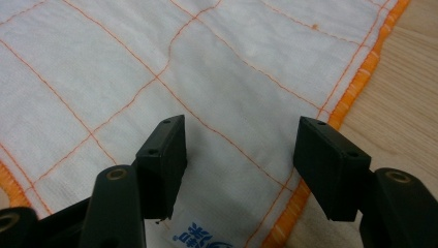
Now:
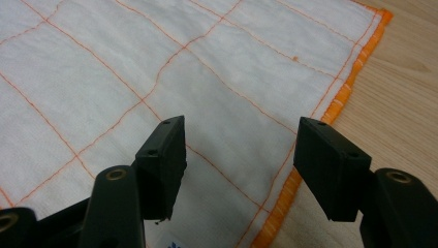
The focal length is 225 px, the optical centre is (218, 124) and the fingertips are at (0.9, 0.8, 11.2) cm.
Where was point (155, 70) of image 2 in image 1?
[167, 43]
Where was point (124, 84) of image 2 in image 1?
[137, 60]
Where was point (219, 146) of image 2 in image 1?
[238, 122]
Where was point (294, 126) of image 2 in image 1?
[316, 100]
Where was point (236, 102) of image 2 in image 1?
[252, 77]
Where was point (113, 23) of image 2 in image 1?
out of view
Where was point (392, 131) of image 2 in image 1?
[417, 109]
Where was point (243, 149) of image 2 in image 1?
[263, 125]
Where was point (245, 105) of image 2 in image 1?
[262, 80]
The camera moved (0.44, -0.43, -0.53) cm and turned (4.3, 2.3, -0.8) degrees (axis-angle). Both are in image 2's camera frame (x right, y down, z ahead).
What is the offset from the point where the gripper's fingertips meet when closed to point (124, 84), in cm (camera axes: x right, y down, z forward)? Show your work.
Match in image 1: (137, 60)
Lens distortion: small
Without the rotation = (137, 60) rotated by (-4.3, -2.3, 0.8) degrees = (129, 76)
Disparity in y = 76 - 84 = -8 px, too small to triangulate
Depth ≈ 13.6 cm
Right of the camera = (x - centre x) · depth / focal length = (124 - 218) · 13.6 / 225 = -5.7 cm
Down from the camera = (y - centre y) · depth / focal length = (84 - 124) · 13.6 / 225 = -2.4 cm
Offset = (right, down, depth) - fingertips = (-5.7, -2.4, 13.6) - (0.9, 0.8, 11.2) = (-6.6, -3.2, 2.4) cm
Would the fingertips close on that exact spot? no
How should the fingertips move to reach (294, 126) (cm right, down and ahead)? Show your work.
Match in image 1: (316, 100)
Lens distortion: small
Without the rotation = (316, 100) rotated by (-4.3, -2.3, 0.8) degrees = (305, 119)
Disparity in x = 305 - 294 = 11 px
Pixels from centre = 305 - 218 = 87 px
Depth = (focal length · move right - pixels from centre · move ahead) / disparity = (225 · 0.44 - 87 · (-0.53)) / 11 = (99 - (-46.11)) / 11 = 145.11 / 11 = 13.2 cm
Right of the camera = (x - centre x) · depth / focal length = (294 - 218) · 13.2 / 225 = 4.5 cm
Down from the camera = (y - centre y) · depth / focal length = (126 - 124) · 13.2 / 225 = 0.1 cm
Offset = (right, down, depth) - fingertips = (4.5, 0.1, 13.2) - (0.9, 0.8, 11.2) = (3.6, -0.7, 2.0) cm
Would the fingertips close on that exact spot? no
